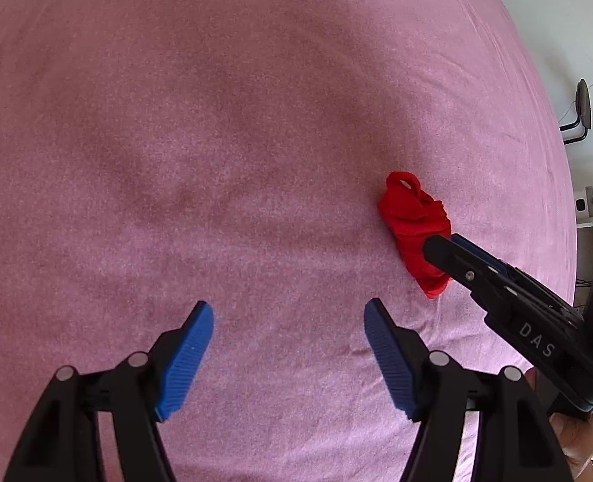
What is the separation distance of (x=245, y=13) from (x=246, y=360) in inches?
9.67

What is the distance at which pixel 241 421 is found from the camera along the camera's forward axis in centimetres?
14.9

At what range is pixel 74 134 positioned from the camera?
11.7 cm

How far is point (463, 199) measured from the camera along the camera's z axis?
0.745 ft

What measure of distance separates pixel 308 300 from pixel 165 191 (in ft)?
0.35

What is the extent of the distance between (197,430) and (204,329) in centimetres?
9.9

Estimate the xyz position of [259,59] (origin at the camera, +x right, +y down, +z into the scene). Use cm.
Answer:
(-2.5, -12.4, 15.8)

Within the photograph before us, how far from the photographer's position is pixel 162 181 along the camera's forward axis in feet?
0.46

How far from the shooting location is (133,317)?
0.431 feet

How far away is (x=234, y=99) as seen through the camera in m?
0.15

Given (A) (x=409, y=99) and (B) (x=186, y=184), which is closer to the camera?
(B) (x=186, y=184)

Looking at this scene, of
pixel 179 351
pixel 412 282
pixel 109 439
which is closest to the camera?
pixel 179 351

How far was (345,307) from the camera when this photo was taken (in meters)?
0.18

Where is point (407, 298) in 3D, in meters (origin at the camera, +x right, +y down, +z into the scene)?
(0.085, 0.044, 0.195)

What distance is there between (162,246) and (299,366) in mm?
110

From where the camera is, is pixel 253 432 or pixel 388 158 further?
pixel 388 158

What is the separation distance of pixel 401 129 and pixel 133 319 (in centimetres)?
23.4

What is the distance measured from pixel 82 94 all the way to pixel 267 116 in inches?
4.97

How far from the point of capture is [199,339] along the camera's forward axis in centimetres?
9.6

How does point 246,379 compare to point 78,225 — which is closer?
point 78,225

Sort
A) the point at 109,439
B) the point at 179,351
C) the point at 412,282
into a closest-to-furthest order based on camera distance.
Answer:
the point at 179,351 → the point at 109,439 → the point at 412,282

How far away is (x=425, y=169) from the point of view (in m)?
0.21

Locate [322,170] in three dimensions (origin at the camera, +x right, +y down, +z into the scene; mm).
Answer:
(17, -45, 172)
